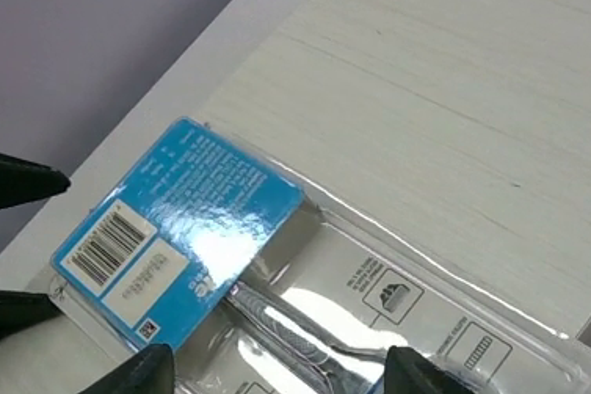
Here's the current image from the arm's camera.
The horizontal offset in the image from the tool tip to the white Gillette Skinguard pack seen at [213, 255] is 0.021 meters to the left.
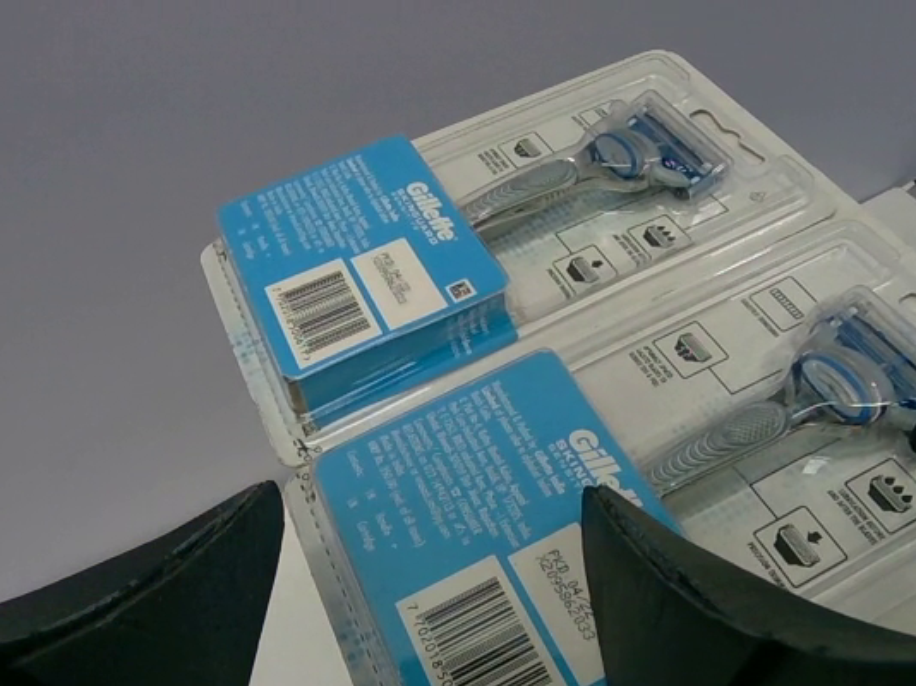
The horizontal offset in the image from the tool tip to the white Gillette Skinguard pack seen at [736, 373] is 0.081 meters to the right.
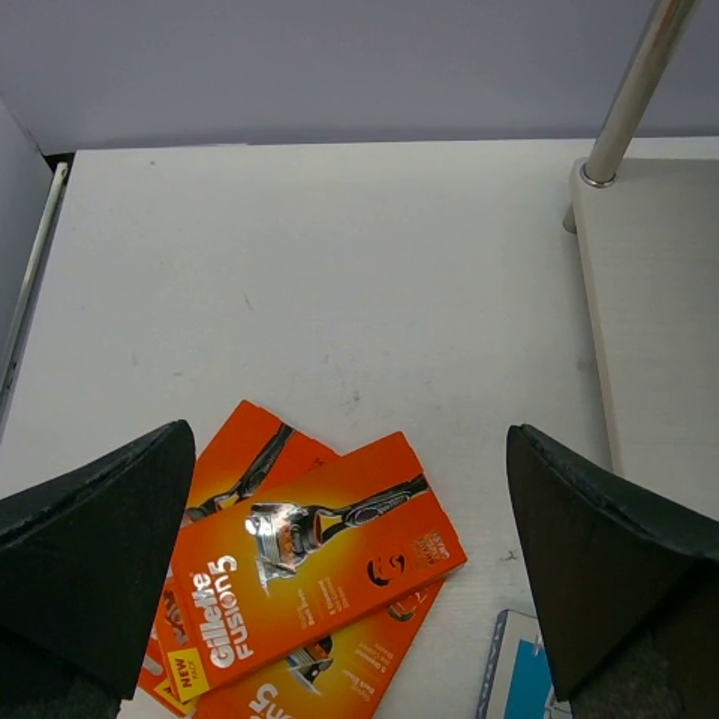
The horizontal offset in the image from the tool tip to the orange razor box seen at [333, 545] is 0.021 meters to the left.
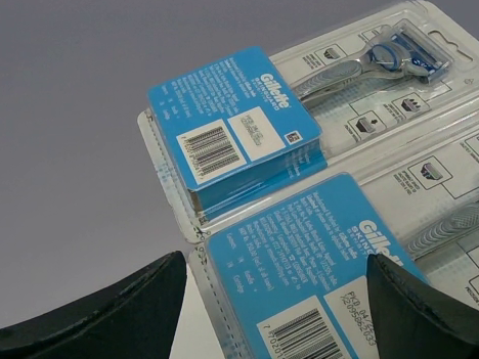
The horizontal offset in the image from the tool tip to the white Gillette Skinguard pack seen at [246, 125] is 0.018 meters to the left.
